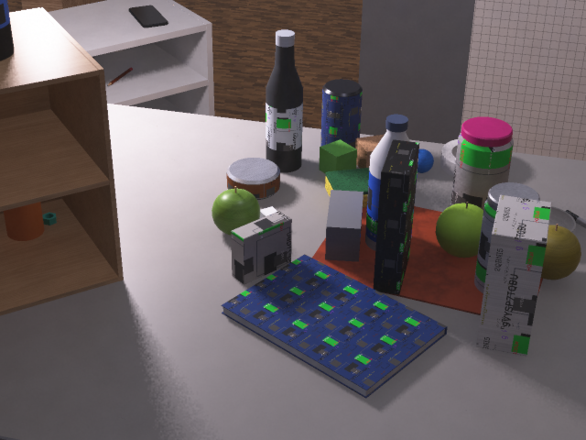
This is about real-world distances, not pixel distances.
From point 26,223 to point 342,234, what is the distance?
0.46 m

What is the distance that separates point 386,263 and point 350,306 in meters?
0.08

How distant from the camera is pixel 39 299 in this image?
131.8 cm

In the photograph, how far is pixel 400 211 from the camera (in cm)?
127.5

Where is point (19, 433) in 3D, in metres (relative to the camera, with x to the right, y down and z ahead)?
(-0.308, 0.240, 1.114)

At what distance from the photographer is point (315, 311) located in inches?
50.89

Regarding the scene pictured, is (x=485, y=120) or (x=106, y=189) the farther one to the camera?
(x=485, y=120)

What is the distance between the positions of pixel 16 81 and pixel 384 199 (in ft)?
1.56

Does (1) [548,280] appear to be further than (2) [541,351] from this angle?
Yes

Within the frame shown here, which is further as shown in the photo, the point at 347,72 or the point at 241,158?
the point at 347,72

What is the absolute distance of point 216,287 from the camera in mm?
1357

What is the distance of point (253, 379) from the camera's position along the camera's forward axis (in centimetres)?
119.7

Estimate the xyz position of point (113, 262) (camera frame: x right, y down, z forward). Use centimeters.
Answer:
(-24.9, 5.9, 136.9)

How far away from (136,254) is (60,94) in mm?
249

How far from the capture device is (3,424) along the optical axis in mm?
1125

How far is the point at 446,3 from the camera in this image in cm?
294.1

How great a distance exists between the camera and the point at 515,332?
122.2 cm
